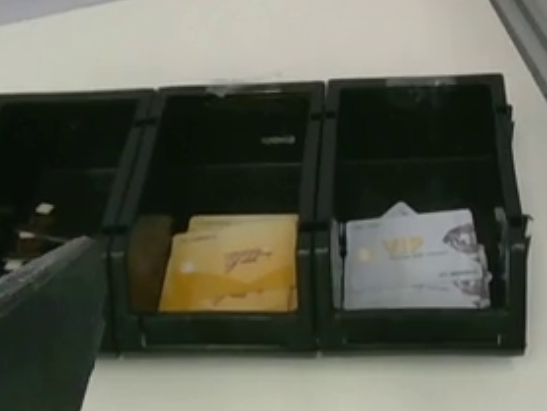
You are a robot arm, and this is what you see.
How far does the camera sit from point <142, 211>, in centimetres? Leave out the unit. 49.5
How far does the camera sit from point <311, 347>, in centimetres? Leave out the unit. 47.0
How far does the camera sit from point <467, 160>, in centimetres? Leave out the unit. 55.4
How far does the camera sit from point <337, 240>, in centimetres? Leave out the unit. 47.5
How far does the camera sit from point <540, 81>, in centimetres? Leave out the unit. 61.5
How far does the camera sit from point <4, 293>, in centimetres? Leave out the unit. 11.4
